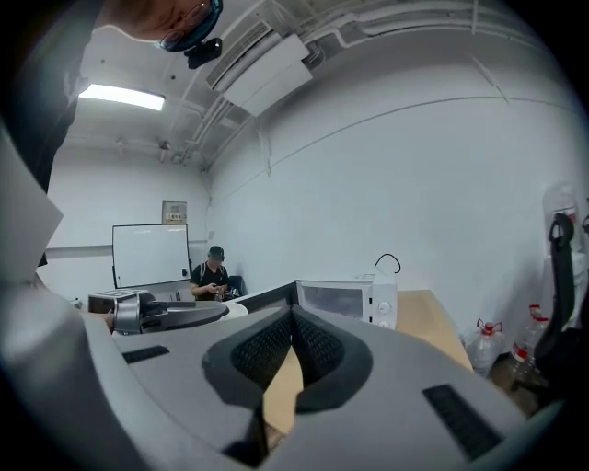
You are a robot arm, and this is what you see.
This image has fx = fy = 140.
[request] how much further back is the spot at pixel (183, 280) compared to the spot at pixel (285, 168)
[reply] approximately 0.34 metres
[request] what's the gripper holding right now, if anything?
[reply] nothing
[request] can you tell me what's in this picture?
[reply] a wide fisheye view past a gripper's grey and black jaws into a white-walled room with a microwave on a table, a whiteboard, a seated person in a cap and some clear plastic bottles on the right.
[request] Depth of the microwave near (345, 299) from the viewer?
[reply] approximately 0.55 metres
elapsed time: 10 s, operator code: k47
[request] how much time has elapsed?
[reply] 10 s
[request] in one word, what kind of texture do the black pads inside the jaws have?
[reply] bumpy
